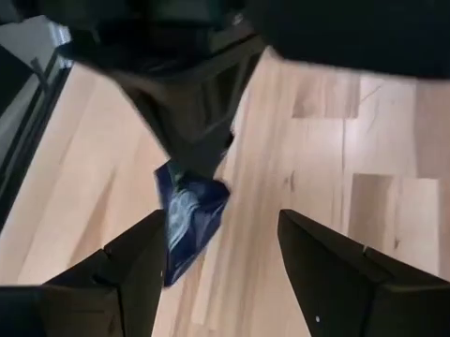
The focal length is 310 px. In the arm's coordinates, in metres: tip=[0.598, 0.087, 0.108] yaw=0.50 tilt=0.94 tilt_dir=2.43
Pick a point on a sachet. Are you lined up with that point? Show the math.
Sachet: pixel (192, 217)
Spot straight below the gripper: (286, 268)
Offset right in the image ~ -0.022 m
Offset up in the image ~ 0.008 m
Image right, in the arm's axes = (cos(yaw), sin(yaw)) = (cos(0.50), sin(0.50)) = (0.878, 0.479)
Image up, in the arm's axes = (-sin(yaw), cos(yaw)) = (-0.479, 0.878)
Move = offset right * image right + offset up * image up = -0.022 * (0.878, 0.479) + 0.008 * (-0.479, 0.878) = (-0.023, -0.004) m
New position = tip + move = (0.598, 0.087) + (-0.023, -0.004) = (0.575, 0.083) m
Length of the move = sqrt((-0.023)**2 + (-0.004)**2) = 0.023 m
Lined up (within 0.02 m)? 0.023 >= 0.02, so no
